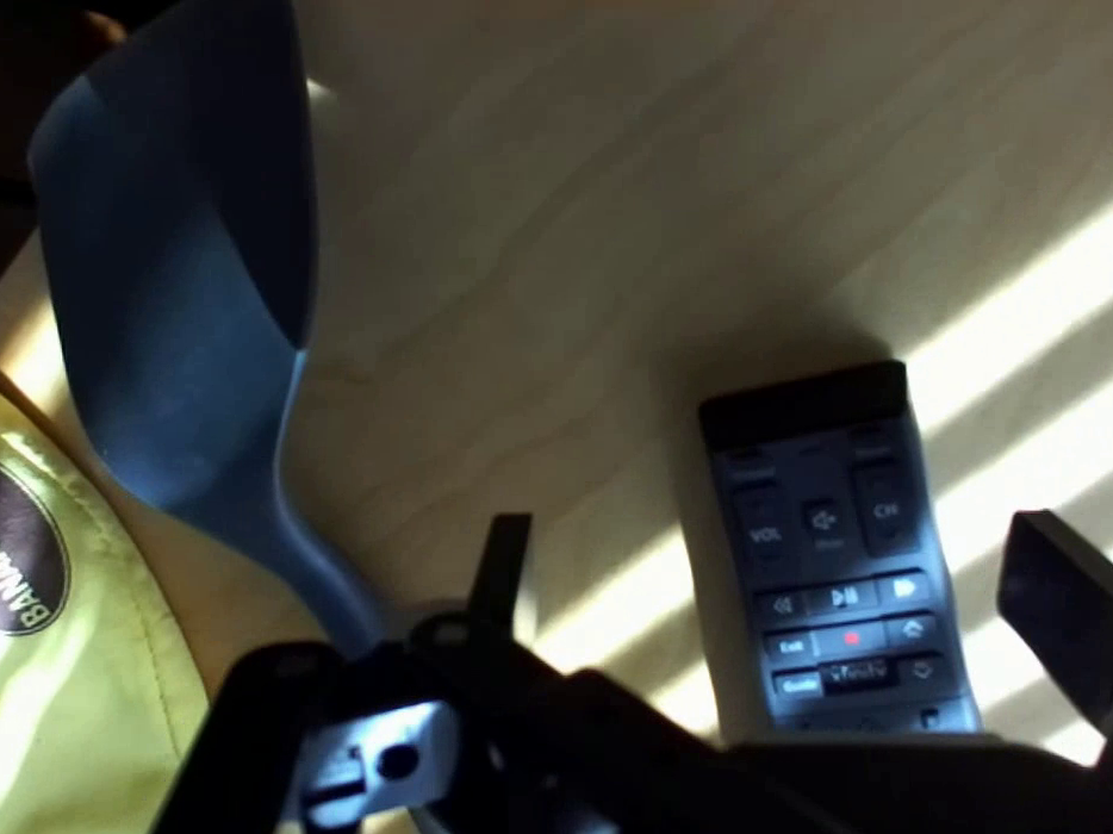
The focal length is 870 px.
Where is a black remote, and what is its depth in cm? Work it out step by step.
Pixel: (813, 442)
Endpoints: (739, 586), (937, 544)
Span in the image = √((937 − 739)² + (586 − 544)²) = 202 px
True span ≈ 4.1 cm
Depth = focal length × true span ÷ span in the image = 870 × 4.1 ÷ 202 = 17.7 cm
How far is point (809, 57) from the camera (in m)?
0.175
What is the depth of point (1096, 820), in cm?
7.4
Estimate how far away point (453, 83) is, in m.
0.191
